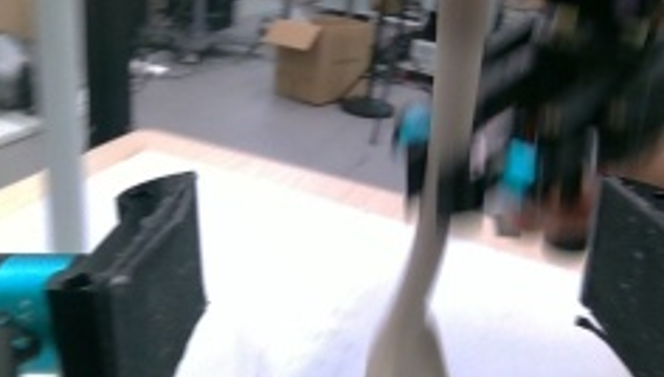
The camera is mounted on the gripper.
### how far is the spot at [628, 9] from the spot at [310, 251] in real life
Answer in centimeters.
34.0cm

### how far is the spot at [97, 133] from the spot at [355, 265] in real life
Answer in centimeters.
113.7cm

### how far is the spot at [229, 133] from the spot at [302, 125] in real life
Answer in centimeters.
36.5cm

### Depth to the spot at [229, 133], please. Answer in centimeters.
256.6cm

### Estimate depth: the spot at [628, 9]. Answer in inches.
8.8in

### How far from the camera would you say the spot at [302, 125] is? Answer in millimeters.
2770mm

